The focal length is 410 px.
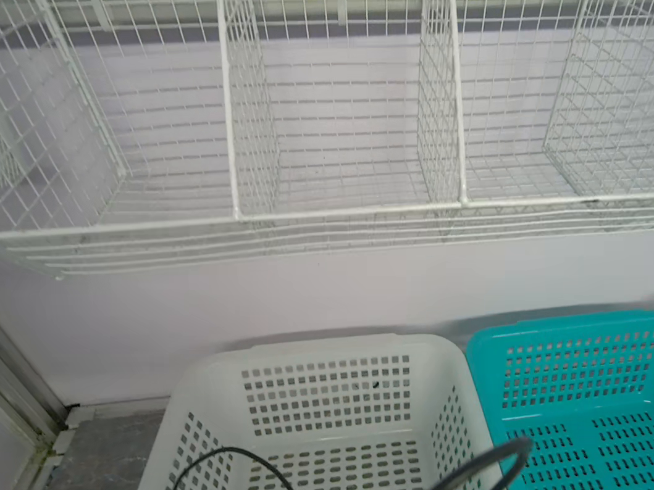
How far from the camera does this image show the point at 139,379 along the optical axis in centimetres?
52.1

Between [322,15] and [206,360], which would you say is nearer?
[322,15]

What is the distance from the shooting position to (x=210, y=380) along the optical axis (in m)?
0.404

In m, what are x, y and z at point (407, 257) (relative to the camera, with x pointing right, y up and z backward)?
(0.087, -0.013, -0.428)

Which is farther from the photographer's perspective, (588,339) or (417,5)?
(588,339)

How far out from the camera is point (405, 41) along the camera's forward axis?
0.317 metres

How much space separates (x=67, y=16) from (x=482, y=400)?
390 millimetres

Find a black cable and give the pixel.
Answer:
(234, 450)

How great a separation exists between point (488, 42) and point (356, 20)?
0.100 m

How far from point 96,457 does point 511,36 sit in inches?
21.36

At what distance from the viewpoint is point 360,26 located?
31.0 centimetres

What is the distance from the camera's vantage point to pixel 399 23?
1.004ft

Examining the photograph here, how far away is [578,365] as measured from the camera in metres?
0.394

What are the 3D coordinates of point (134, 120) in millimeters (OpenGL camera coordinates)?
(-142, 86, -356)

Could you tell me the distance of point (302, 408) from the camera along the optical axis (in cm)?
42.2

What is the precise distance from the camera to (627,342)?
0.384 metres

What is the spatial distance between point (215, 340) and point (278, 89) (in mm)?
272
